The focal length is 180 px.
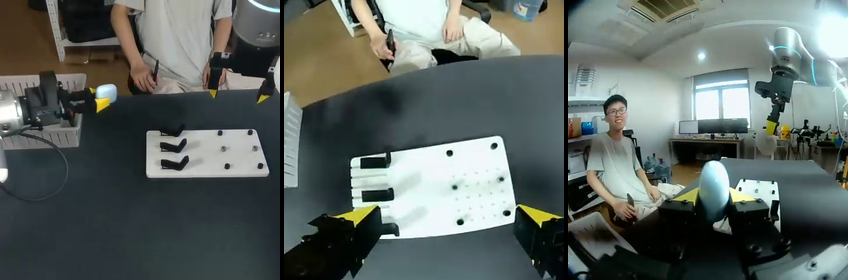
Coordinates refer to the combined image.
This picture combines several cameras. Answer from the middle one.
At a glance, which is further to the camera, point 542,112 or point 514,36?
point 514,36

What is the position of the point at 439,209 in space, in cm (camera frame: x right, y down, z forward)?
(2.3, 11.9, 29.7)

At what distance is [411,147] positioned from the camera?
1.150 feet

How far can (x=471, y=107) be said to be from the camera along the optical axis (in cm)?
35.5

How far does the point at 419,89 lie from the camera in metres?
0.390

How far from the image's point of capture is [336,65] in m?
1.585

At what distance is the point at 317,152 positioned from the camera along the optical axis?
1.285 ft

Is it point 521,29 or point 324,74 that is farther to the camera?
point 324,74

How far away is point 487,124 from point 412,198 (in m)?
0.195

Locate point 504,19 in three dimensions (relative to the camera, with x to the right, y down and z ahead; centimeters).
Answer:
(74.2, -122.4, 142.3)

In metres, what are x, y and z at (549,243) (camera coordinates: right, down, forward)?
(0.054, 0.047, 0.058)

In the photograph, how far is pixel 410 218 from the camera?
0.301m

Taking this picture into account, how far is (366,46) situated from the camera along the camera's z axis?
1.589m

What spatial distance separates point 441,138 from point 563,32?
2.034 m

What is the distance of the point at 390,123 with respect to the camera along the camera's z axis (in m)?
0.376

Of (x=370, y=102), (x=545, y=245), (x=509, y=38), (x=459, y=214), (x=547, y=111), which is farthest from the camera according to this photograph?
(x=509, y=38)

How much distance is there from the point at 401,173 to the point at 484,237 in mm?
187

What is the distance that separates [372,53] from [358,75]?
0.870 ft

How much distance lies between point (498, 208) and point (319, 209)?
1.225 feet

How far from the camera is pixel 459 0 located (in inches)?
26.45

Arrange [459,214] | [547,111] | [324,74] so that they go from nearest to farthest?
[459,214] < [547,111] < [324,74]

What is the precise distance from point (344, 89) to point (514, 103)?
57.30 inches

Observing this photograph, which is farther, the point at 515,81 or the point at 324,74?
the point at 324,74
